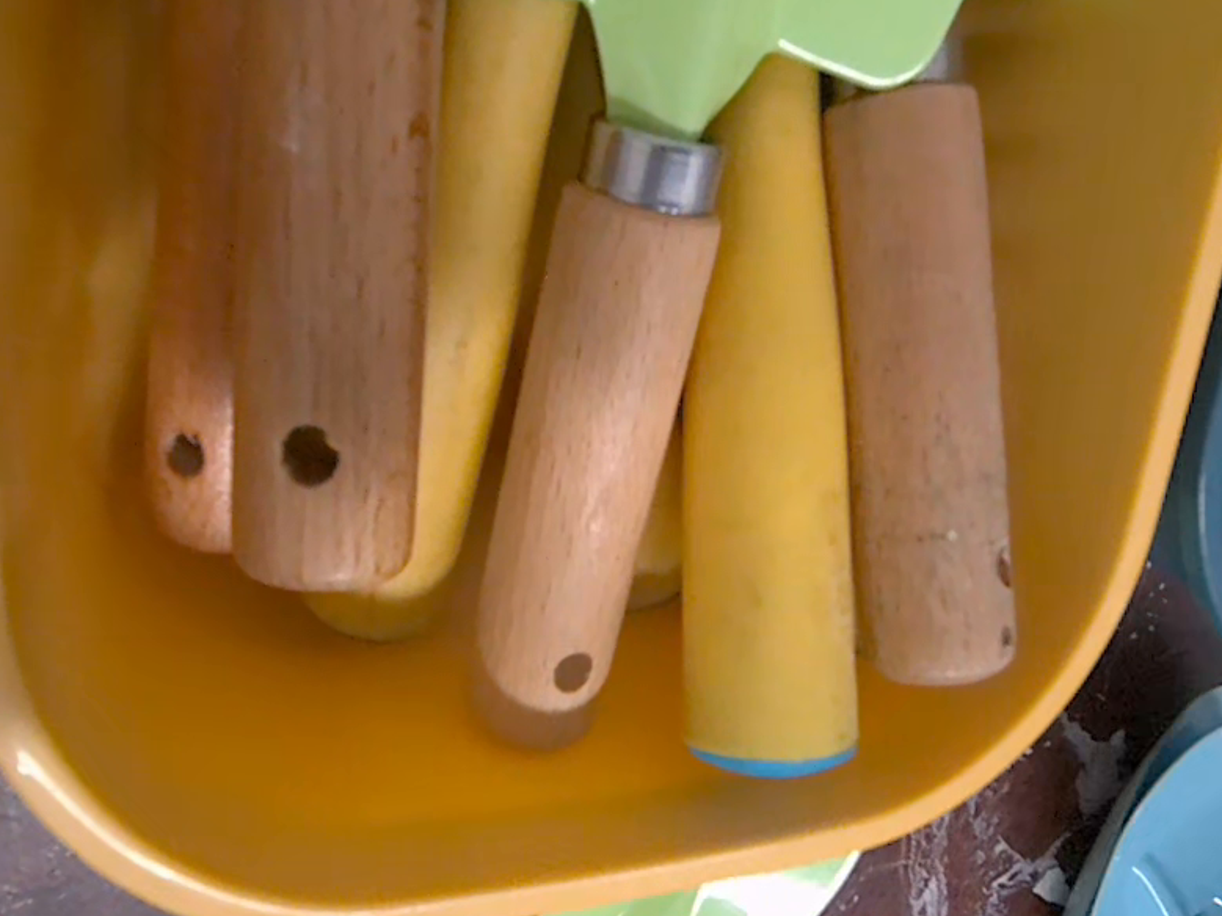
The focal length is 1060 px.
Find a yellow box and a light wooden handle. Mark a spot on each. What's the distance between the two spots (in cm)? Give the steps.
Yellow box: pixel (264, 769), depth ≈ 14.6 cm
Light wooden handle: pixel (902, 141), depth ≈ 14.7 cm
Difference in the image plane ≈ 12.0 cm
Depth difference = 14.7 - 14.6 = 0.1 cm
Distance = √(difference in the image plane² + depth difference²) = √(12.0² + 0.1²) = 12.0 cm
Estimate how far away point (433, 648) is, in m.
0.174
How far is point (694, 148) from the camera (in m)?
0.132
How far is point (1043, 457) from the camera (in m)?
0.173
